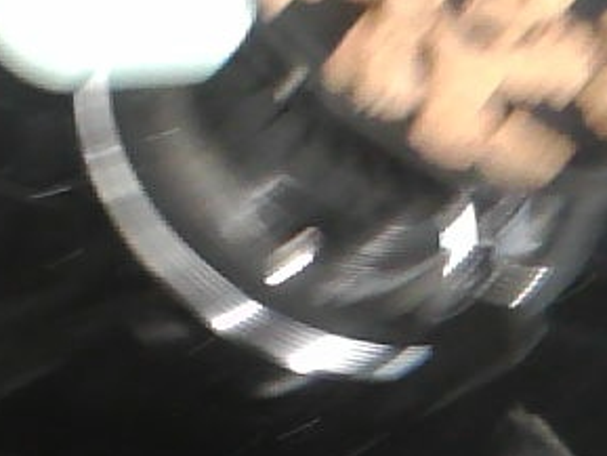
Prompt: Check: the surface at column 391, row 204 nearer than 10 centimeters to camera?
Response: No.

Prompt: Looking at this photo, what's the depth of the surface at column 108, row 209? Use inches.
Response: 12.1

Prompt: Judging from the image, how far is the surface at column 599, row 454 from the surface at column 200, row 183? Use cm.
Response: 15.2

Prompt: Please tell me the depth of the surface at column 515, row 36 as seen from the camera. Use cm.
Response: 31.4

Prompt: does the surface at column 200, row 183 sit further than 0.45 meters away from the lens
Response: No.

